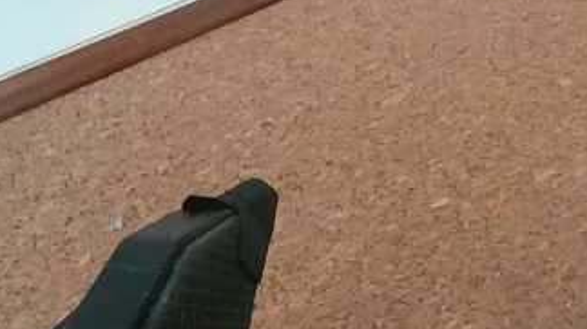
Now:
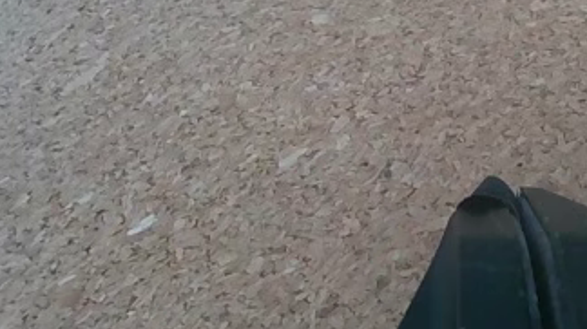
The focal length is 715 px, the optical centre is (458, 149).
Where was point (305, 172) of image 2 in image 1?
[554, 186]
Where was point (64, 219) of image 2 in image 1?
[387, 189]
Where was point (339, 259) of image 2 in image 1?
[577, 246]
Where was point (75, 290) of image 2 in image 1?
[397, 235]
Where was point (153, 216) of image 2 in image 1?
[447, 197]
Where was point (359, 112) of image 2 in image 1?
out of view
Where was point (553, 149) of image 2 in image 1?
out of view
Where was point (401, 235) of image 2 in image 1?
out of view
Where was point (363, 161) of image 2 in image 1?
out of view
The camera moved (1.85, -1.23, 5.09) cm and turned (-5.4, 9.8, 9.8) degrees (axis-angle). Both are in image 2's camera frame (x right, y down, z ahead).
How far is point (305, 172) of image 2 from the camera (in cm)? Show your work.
Match in image 1: (554, 186)
Lens distortion: small
Without the rotation = (554, 186) rotated by (5.4, -9.8, -9.8) degrees = (431, 112)
Disparity in x = 431 − 305 = 126 px
Pixels from centre = 431 − 458 = -27 px
Depth = (focal length × move right − pixels from centre × move ahead) ÷ disparity = (715 × 1.85 − (-27) × 5.09) ÷ 126 = (1322.75 − (-137.43)) ÷ 126 = 1460.18 ÷ 126 = 11.6 cm
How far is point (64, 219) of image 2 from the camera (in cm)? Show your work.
Match in image 1: (387, 189)
Lens distortion: too large to triangulate
Estimated depth ≈ 11.3 cm
